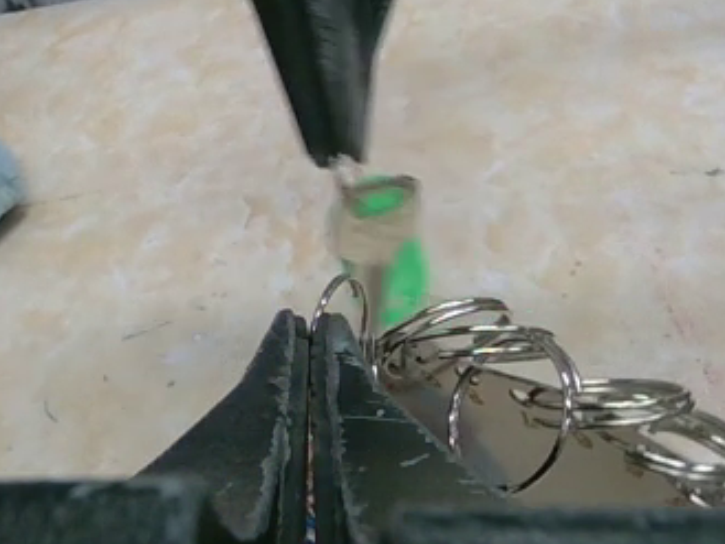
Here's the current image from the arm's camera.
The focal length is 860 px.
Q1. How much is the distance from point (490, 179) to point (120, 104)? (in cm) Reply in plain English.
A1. A straight line from point (490, 179) to point (120, 104) would be 28 centimetres long.

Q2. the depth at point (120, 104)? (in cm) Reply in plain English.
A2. Relative to the camera, point (120, 104) sits at a depth of 56 centimetres.

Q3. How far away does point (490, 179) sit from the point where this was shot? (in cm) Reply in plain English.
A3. Along the camera's viewing axis, point (490, 179) is 41 centimetres out.

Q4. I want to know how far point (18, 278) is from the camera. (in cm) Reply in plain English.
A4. From the viewpoint of this photo, point (18, 278) is 45 centimetres away.

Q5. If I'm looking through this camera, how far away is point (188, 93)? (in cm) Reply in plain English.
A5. From where the picture was taken, point (188, 93) is about 55 centimetres away.

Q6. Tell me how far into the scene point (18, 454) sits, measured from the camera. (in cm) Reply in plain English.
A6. Along the camera's viewing axis, point (18, 454) is 36 centimetres out.

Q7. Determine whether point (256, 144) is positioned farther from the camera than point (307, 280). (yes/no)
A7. yes

